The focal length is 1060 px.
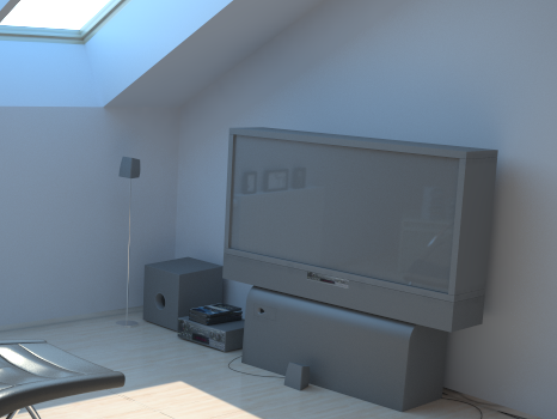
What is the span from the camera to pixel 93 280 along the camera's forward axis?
24.5 ft

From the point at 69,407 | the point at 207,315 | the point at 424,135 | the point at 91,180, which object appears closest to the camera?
the point at 69,407

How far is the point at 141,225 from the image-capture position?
772 cm

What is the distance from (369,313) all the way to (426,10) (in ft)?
5.75

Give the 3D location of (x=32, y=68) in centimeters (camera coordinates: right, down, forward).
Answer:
(-165, -94, 709)

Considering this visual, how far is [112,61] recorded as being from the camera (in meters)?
7.23

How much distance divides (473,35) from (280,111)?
1.58 m

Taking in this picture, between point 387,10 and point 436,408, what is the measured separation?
2.33m

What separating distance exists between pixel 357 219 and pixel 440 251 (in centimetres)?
56

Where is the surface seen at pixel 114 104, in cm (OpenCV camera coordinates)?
(-115, -73, 737)

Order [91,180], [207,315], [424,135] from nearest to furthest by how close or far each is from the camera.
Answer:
[424,135]
[207,315]
[91,180]

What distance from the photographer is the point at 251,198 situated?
6532mm

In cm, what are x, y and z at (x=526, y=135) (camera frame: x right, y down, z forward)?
(131, -39, 573)

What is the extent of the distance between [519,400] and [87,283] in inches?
124

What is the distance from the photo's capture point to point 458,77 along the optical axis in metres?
6.02

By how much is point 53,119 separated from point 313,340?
2.37m

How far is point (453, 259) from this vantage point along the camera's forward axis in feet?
18.3

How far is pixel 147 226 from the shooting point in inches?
305

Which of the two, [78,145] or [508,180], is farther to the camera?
[78,145]

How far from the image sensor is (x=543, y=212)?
567 centimetres

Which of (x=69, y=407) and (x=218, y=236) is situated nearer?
(x=69, y=407)

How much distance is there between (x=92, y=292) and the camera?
295 inches

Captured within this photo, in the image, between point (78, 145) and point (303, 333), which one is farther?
point (78, 145)
